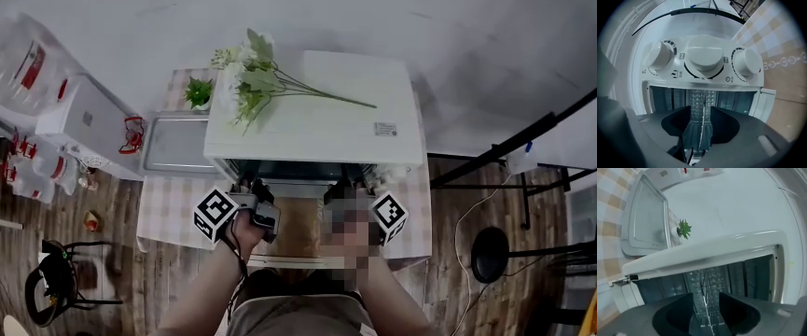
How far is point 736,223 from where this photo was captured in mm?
462

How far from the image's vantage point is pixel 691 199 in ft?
1.675

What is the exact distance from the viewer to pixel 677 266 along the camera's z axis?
0.209ft

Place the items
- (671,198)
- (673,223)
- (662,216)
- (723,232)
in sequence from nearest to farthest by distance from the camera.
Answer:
(662,216)
(673,223)
(723,232)
(671,198)

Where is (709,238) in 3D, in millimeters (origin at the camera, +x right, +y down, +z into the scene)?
(50, -98, 472)

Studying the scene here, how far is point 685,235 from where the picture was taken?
0.333m

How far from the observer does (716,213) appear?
18.93 inches

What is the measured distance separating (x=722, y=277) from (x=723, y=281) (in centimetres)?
2.3

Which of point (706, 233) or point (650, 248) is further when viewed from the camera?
point (706, 233)

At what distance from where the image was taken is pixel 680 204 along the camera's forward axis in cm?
51.6

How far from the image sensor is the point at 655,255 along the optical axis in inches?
2.50

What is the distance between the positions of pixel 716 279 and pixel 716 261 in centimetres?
27.3

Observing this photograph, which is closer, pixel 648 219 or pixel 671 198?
pixel 648 219

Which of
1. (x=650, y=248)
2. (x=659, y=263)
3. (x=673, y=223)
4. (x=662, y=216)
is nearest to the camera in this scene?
(x=659, y=263)

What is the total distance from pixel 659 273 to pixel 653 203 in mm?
297

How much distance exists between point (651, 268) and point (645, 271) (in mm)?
12

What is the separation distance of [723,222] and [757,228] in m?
0.283

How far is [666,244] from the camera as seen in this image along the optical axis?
27.0 cm

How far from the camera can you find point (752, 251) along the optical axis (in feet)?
0.192

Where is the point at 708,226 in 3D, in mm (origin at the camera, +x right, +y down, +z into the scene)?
(48, -183, 479)

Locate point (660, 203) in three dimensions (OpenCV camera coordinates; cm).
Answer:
(-19.3, -23.2, 26.4)

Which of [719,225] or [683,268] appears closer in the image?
[683,268]

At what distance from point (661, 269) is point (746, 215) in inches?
24.86
